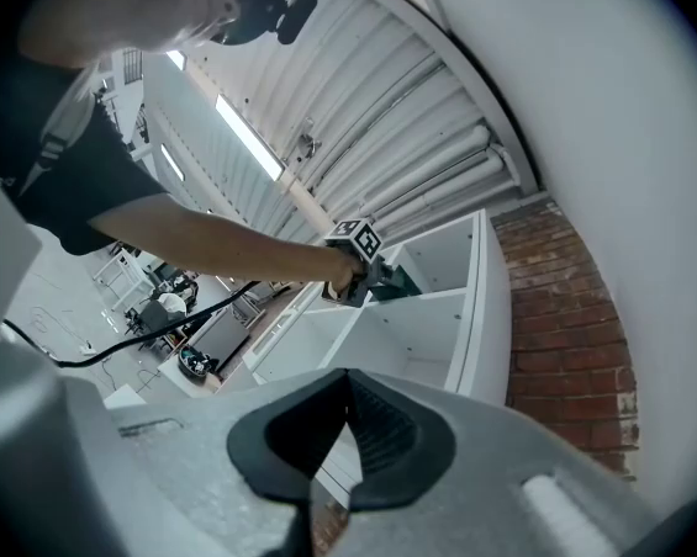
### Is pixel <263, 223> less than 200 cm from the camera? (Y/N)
N

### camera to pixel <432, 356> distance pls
approx. 47.6 cm

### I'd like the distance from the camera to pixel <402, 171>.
approx. 141.7 cm

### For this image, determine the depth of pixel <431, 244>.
approx. 59.8 cm

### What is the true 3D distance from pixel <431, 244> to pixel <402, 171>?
approx. 115.3 cm

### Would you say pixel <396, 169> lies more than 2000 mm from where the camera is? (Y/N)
N

